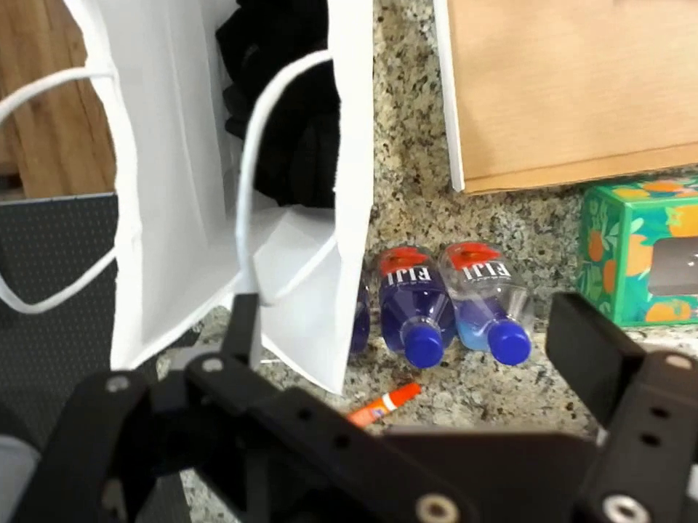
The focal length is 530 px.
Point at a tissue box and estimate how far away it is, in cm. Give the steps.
Location: (675, 237)
Opposite edges: (671, 179), (677, 323)
Apparent size = √((677 - 671)² + (323 - 179)²) = 144 px
Physical size ≈ 13.1 cm
Distance from the camera = focal length · physical size / apparent size = 530 · 13.1 / 144 = 48.2 cm
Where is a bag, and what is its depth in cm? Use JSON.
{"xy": [155, 73], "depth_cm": 29.6}
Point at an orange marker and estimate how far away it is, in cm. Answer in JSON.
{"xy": [394, 398], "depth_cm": 50.1}
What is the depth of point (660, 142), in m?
0.514
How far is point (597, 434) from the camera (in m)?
0.510
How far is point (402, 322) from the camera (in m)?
0.455
